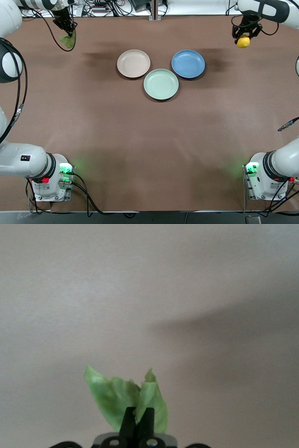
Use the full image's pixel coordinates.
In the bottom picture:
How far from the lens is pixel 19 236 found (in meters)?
0.311

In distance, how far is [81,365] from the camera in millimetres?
345

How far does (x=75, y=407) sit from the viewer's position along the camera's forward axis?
1.184 ft

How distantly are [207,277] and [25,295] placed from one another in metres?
0.225

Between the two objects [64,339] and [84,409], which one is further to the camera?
[84,409]

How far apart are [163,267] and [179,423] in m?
0.207

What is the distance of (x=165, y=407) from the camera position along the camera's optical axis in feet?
0.594

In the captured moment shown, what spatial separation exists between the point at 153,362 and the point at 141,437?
0.210m

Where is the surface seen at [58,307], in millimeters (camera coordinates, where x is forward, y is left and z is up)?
(329, 113, 36)

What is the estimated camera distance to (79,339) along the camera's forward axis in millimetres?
337

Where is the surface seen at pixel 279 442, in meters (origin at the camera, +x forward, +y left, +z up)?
(0.353, -0.177, -0.146)

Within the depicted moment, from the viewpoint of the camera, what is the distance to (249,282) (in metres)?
0.305

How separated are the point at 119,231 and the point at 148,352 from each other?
14.9cm

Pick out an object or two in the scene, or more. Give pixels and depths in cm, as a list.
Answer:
- lettuce [129,398]: 17.1 cm

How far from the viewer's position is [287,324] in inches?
12.37

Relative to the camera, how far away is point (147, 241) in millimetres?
303

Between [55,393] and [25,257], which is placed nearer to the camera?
[25,257]
